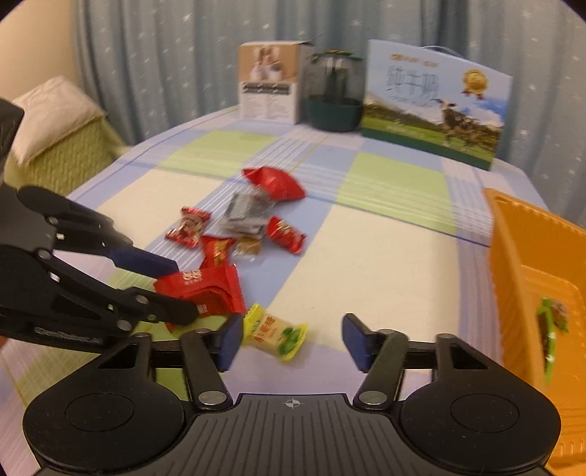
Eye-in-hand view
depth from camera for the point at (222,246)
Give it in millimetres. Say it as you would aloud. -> Two hundred twenty-eight millimetres
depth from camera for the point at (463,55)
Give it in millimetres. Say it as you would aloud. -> Four hundred twenty-four millimetres
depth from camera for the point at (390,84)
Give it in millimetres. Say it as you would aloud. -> Four hundred eight millimetres
